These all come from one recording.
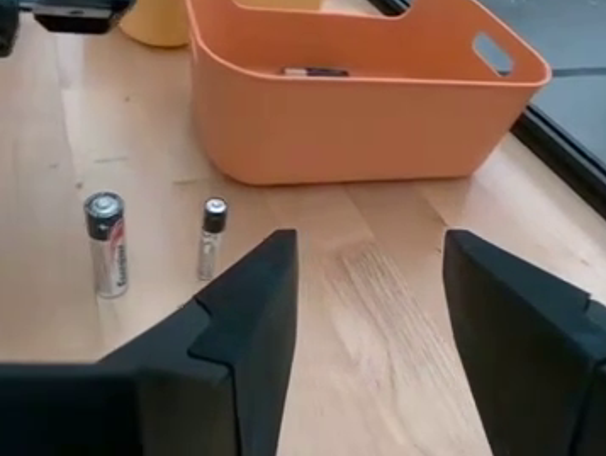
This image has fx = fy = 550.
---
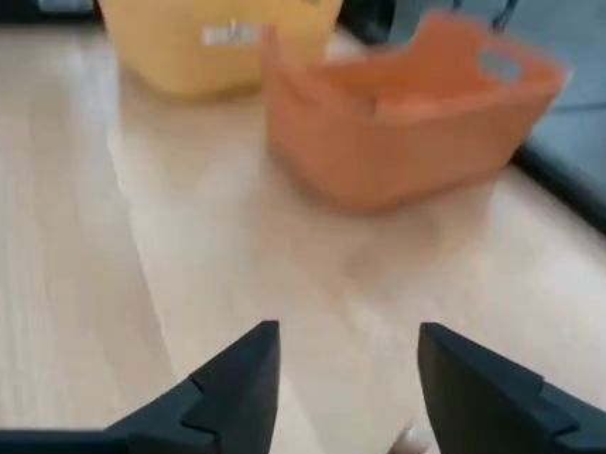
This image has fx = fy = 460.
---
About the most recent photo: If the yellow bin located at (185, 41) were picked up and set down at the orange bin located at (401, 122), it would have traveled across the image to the right.
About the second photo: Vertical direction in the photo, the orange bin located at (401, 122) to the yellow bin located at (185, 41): up.
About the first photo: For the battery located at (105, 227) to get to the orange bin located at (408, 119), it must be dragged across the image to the right.
